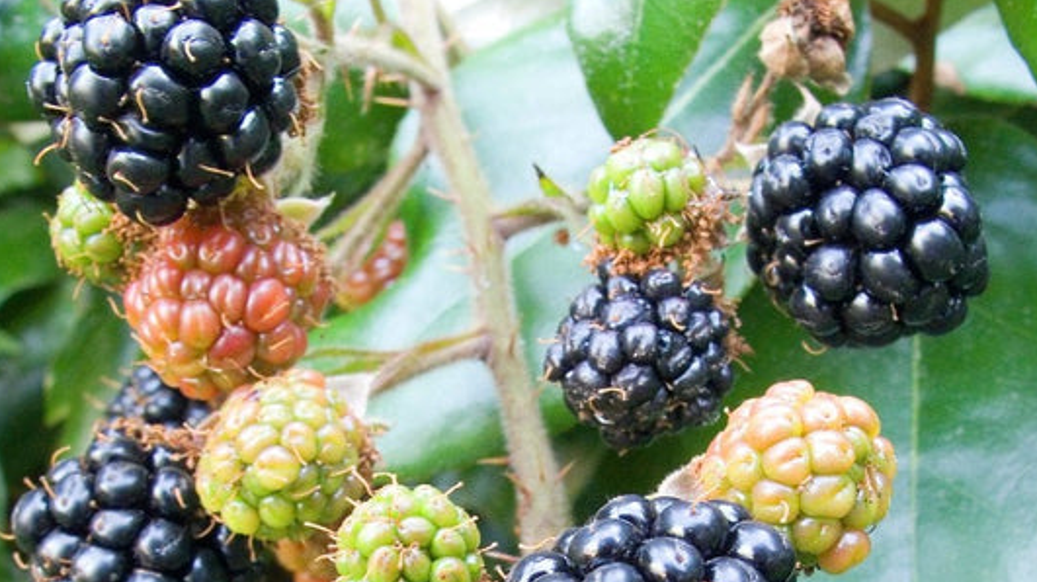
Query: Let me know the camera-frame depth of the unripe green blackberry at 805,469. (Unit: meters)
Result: ~0.141 meters
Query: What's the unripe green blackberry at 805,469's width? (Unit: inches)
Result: ~0.5 inches
